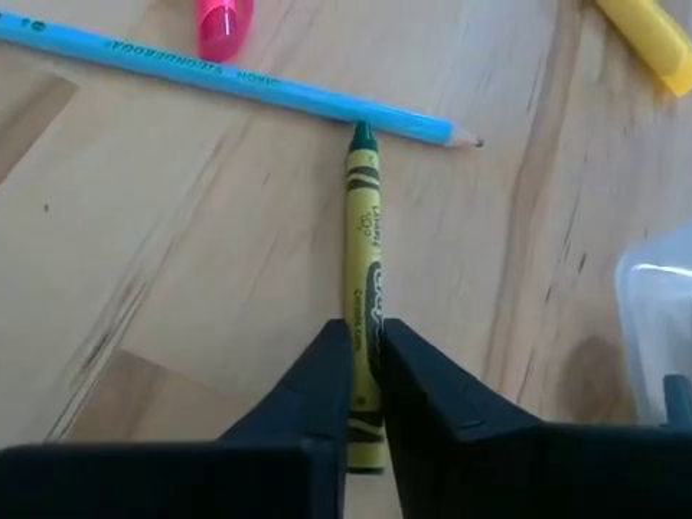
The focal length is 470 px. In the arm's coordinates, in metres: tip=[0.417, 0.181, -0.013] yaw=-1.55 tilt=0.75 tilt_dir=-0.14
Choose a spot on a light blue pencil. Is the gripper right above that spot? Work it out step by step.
Light blue pencil: pixel (5, 26)
Going straight down, the gripper lands at: (360, 343)
Error right in the image ≈ -0.085 m
Error up in the image ≈ 0.065 m
Image right, in the arm's axes = (cos(yaw), sin(yaw)) = (cos(-1.55), sin(-1.55)) = (0.021, -1.000)
Image up, in the arm's axes = (-sin(yaw), cos(yaw)) = (1.000, 0.021)
Move = error right × image right + error up × image up = -0.085 × (0.021, -1.000) + 0.065 × (1.000, 0.021) = (0.063, 0.086) m
New position = tip + move = (0.417, 0.181) + (0.063, 0.086) = (0.480, 0.267) m
Length of the move = √(0.063² + 0.086²) = 0.107 m
Lined up (within 0.02 m)? 0.107 ≥ 0.02, so no
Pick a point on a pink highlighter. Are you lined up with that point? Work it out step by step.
Pink highlighter: pixel (218, 22)
Going straight down, the gripper lands at: (360, 343)
Error right in the image ≈ -0.037 m
Error up in the image ≈ 0.073 m
Image right, in the arm's axes = (cos(yaw), sin(yaw)) = (cos(-1.55), sin(-1.55)) = (0.021, -1.000)
Image up, in the arm's axes = (-sin(yaw), cos(yaw)) = (1.000, 0.021)
Move = error right × image right + error up × image up = -0.037 × (0.021, -1.000) + 0.073 × (1.000, 0.021) = (0.072, 0.039) m
New position = tip + move = (0.417, 0.181) + (0.072, 0.039) = (0.489, 0.220) m
Length of the move = √(0.072² + 0.039²) = 0.082 m
Lined up (within 0.02 m)? 0.082 ≥ 0.02, so no
